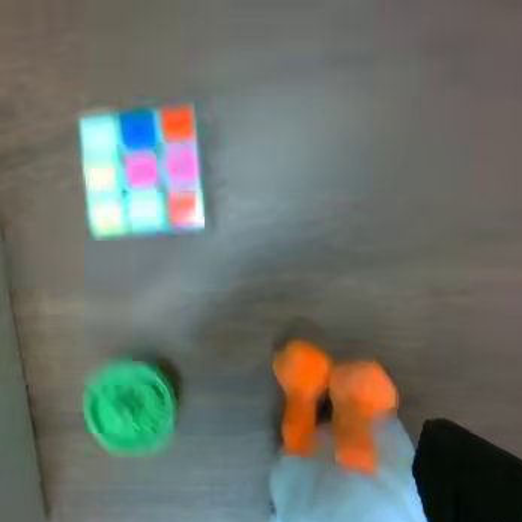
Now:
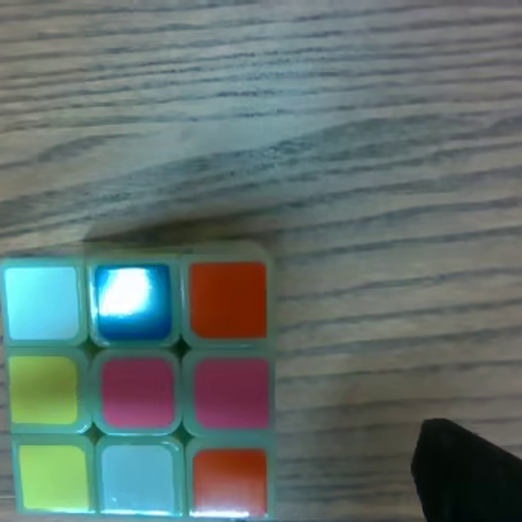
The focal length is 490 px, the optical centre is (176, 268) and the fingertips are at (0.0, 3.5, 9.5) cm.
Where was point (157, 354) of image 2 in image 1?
[149, 152]
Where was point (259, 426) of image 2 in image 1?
[193, 182]
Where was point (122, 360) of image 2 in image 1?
[134, 156]
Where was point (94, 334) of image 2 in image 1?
[122, 148]
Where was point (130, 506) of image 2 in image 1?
[142, 224]
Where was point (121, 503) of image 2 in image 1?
[138, 223]
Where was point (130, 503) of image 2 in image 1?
[142, 223]
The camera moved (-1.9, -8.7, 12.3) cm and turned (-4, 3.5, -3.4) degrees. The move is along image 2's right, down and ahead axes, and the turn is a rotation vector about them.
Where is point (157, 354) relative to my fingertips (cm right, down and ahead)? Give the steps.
In image 1: (149, 152)
Lens distortion: small
Corrected for the turn = (149, 152) rotated by (4, -3.5, 3.4) degrees = (126, 112)
Disparity in y = 112 − 354 = -242 px
Pixels from centre = 112 − 268 = -156 px
Depth = (focal length × move down − pixels from centre × move ahead) ÷ disparity = (490 × (-8.7) − (-156) × 12.3) ÷ (-242) = (-4263 − (-1918.8)) ÷ (-242) = -2344.2 ÷ (-242) = 9.7 cm
Right of the camera = (x − centre x) × depth ÷ focal length = (157 − 176) × 9.7 ÷ 490 = -0.4 cm
Down from the camera = (y − centre y) × depth ÷ focal length = (354 − 268) × 9.7 ÷ 490 = 1.7 cm
From the fingertips = (right, down, depth) − fingertips = (-0.4, 1.7, 9.7) − (0.0, 3.5, 9.5) = (-0.4, -1.8, 0.2) cm
Between the fingers? maybe
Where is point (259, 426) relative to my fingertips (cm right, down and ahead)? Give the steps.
In image 1: (193, 182)
Lens distortion: small
Corrected for the turn = (193, 182) rotated by (4, -3.5, 3.4) degrees = (169, 147)
Disparity in y = 147 − 426 = -279 px
Pixels from centre = 147 − 268 = -121 px
Depth = (focal length × move down − pixels from centre × move ahead) ÷ disparity = (490 × (-8.7) − (-121) × 12.3) ÷ (-279) = (-4263 − (-1488.3)) ÷ (-279) = -2774.7 ÷ (-279) = 9.9 cm
Right of the camera = (x − centre x) × depth ÷ focal length = (259 − 176) × 9.9 ÷ 490 = 1.7 cm
Down from the camera = (y − centre y) × depth ÷ focal length = (426 − 268) × 9.9 ÷ 490 = 3.2 cm
From the fingertips = (right, down, depth) − fingertips = (1.7, 3.2, 9.9) − (0.0, 3.5, 9.5) = (1.7, -0.3, 0.4) cm
Between the fingers? maybe
